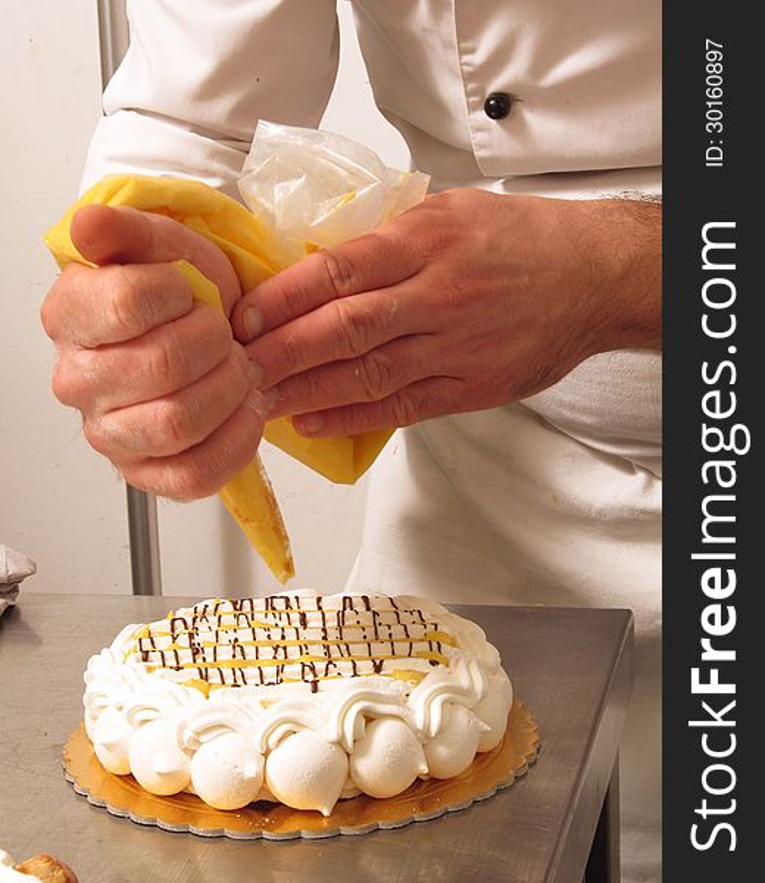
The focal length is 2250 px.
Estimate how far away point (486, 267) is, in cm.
117.8
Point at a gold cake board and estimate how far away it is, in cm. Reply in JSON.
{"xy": [302, 820], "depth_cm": 109.6}
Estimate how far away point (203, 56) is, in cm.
133.5
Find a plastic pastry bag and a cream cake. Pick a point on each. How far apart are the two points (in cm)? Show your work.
Plastic pastry bag: pixel (321, 218), depth ≈ 116.5 cm
Cream cake: pixel (296, 698), depth ≈ 112.3 cm
Offset across the image ≈ 24.4 cm
Depth offset = 116.5 − 112.3 = 4.2 cm
Straight-line distance = √(offset across the image² + depth offset²) = √(24.4² + 4.2²) = 24.8 cm
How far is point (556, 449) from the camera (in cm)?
138.8
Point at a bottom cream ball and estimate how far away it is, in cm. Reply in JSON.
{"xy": [308, 771], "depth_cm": 108.9}
